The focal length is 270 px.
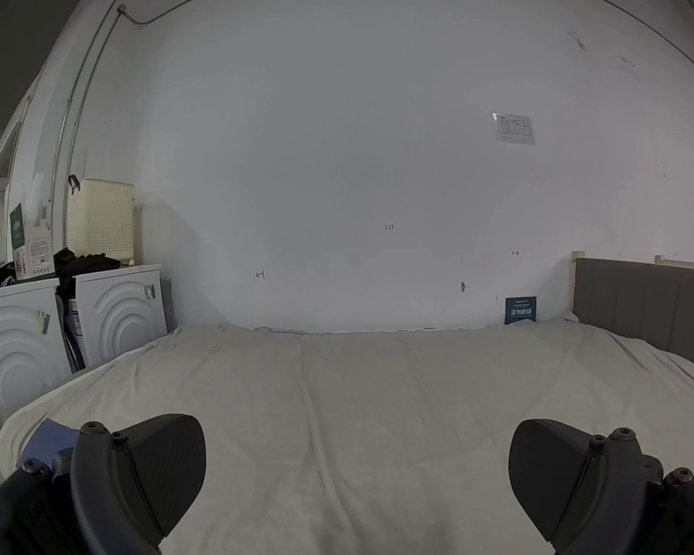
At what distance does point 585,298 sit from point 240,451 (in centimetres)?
136.3

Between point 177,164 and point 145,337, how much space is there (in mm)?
998

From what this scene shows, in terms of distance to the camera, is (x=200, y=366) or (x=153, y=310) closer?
(x=200, y=366)

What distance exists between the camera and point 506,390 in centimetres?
54.3

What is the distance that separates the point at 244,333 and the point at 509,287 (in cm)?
124.5

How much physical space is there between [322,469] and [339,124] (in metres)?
1.335

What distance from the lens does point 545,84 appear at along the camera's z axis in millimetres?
988

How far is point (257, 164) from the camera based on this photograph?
49.96 inches

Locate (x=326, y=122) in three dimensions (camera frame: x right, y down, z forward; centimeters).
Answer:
(-10.5, -75.9, 119.9)

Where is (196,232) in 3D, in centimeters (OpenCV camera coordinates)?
(-83.4, -25.4, 135.9)

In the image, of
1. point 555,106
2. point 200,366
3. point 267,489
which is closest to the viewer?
point 267,489

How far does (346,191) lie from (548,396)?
1105 mm

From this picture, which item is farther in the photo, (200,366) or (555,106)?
(555,106)

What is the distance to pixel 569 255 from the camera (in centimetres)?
107.4

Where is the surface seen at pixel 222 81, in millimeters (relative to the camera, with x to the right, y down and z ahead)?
(-754, -1172, 1252)

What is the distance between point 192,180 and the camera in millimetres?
1336

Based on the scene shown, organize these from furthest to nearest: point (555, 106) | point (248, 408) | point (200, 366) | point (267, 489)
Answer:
1. point (555, 106)
2. point (200, 366)
3. point (248, 408)
4. point (267, 489)

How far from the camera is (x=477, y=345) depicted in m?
0.875

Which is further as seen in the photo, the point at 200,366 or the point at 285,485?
the point at 200,366

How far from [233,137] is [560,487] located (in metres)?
1.622

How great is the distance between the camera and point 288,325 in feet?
4.316

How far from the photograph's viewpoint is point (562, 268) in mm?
1087

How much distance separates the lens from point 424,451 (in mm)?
397
